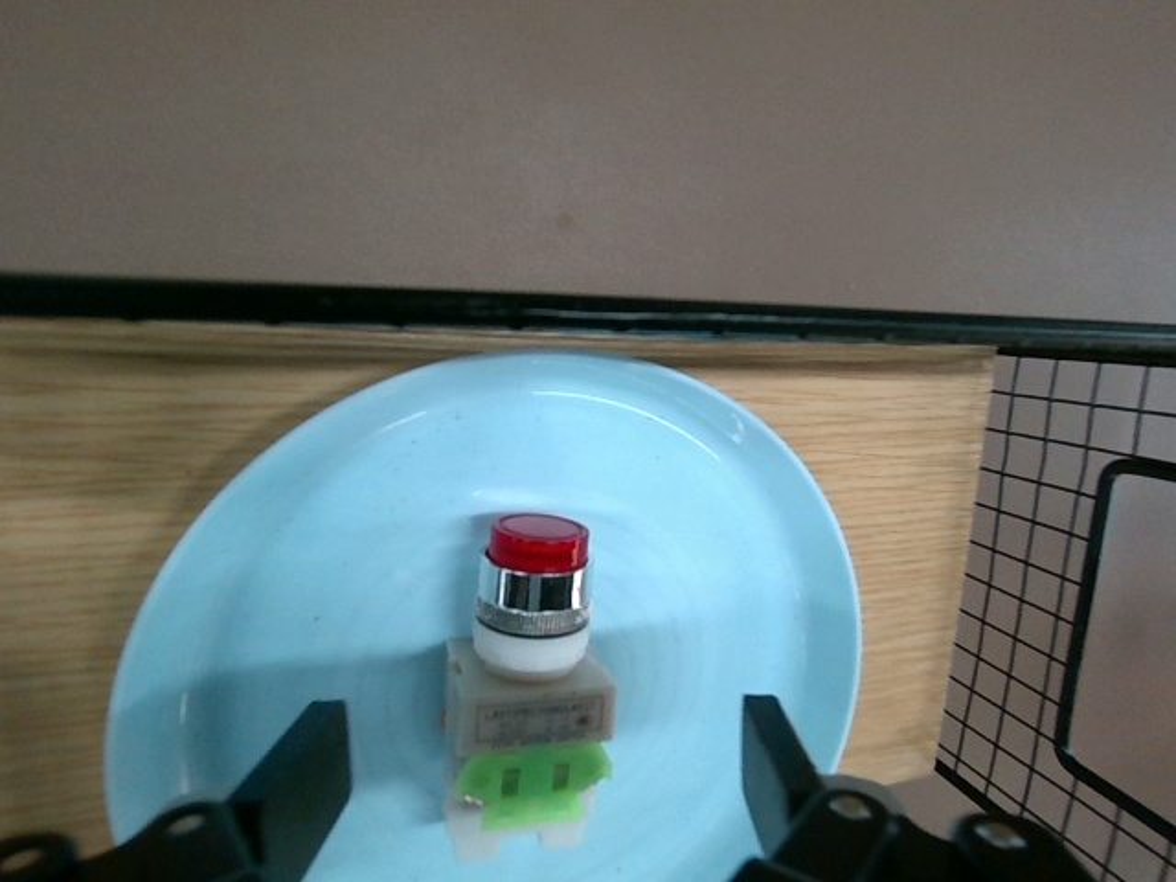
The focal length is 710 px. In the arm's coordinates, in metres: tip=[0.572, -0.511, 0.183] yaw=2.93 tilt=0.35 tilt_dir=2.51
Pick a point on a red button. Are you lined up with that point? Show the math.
Red button: pixel (535, 689)
Where the gripper would land: (549, 718)
Gap right in the picture ≈ -0.003 m
Gap up in the picture ≈ 0.008 m
Picture right, in the arm's axes = (cos(yaw), sin(yaw)) = (cos(2.93), sin(2.93)) = (-0.978, 0.210)
Picture up, in the arm's axes = (-sin(yaw), cos(yaw)) = (-0.210, -0.978)
Move = gap right * picture right + gap up * picture up = -0.003 * (-0.978, 0.210) + 0.008 * (-0.210, -0.978) = (0.001, -0.008) m
Target = tip + move = (0.572, -0.511) + (0.001, -0.008) = (0.573, -0.519) m
Distance to move = sqrt(0.001^2 + (-0.008)^2) = 0.008 m
Lined up (within 0.02 m)? 0.008 < 0.02, so yes
